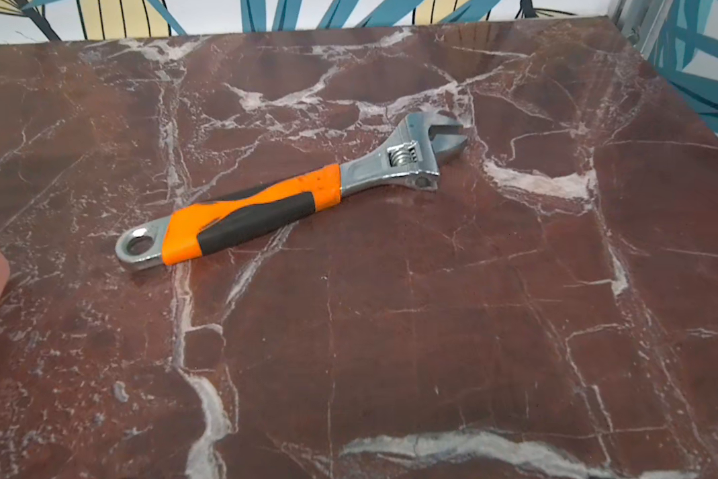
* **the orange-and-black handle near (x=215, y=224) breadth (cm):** 2.5
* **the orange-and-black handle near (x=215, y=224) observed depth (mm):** 227
